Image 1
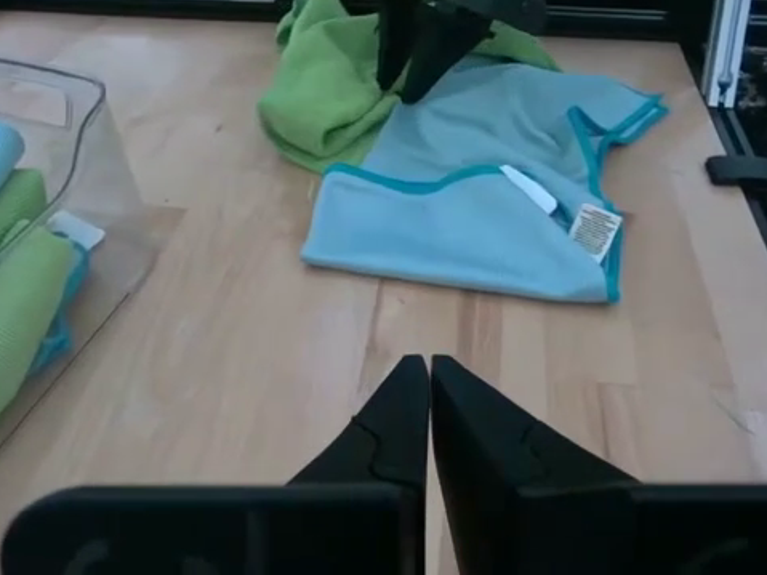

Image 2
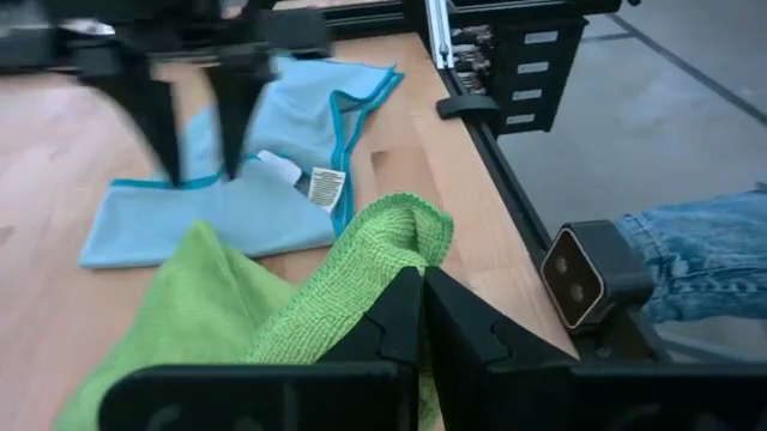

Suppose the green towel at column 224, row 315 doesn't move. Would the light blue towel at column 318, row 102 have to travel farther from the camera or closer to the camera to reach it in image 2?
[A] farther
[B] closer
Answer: [B]
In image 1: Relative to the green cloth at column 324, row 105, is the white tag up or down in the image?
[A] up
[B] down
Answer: [B]
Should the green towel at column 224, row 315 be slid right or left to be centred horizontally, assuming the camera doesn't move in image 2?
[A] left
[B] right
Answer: [B]
